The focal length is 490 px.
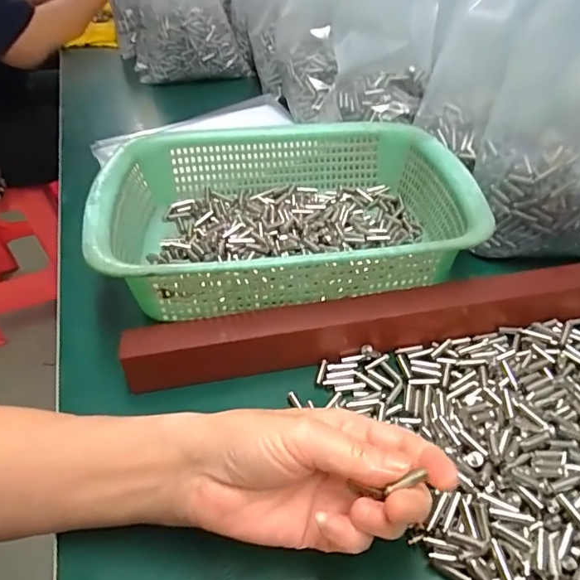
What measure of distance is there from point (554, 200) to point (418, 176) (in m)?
0.13

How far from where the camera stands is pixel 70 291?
40.4 centimetres

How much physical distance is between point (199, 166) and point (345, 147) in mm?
148

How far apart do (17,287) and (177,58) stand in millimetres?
912

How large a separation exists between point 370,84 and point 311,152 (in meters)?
0.11

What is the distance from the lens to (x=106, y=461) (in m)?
0.25

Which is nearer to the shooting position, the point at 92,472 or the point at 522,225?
the point at 92,472

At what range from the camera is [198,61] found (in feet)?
2.57

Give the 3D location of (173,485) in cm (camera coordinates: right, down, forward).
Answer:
(-5.5, 9.3, 23.6)

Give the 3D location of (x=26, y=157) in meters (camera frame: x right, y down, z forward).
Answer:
(-0.611, -0.309, 1.170)

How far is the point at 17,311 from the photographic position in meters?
1.40

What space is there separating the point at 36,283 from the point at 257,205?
46.05 inches

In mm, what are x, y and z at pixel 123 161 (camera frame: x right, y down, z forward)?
(-143, -112, 429)

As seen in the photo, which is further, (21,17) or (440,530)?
(21,17)

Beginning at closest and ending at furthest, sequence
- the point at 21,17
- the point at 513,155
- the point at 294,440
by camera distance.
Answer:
the point at 294,440
the point at 513,155
the point at 21,17

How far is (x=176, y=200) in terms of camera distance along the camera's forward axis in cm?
49.2

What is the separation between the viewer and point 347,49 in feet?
1.75

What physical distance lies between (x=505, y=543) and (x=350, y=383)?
132 mm

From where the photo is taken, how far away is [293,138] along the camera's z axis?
0.48 meters

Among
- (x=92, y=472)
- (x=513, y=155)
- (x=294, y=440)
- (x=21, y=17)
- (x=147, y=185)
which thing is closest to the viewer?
(x=294, y=440)

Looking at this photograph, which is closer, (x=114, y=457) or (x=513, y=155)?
(x=114, y=457)

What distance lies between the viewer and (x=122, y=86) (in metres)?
0.96

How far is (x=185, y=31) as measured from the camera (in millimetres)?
749
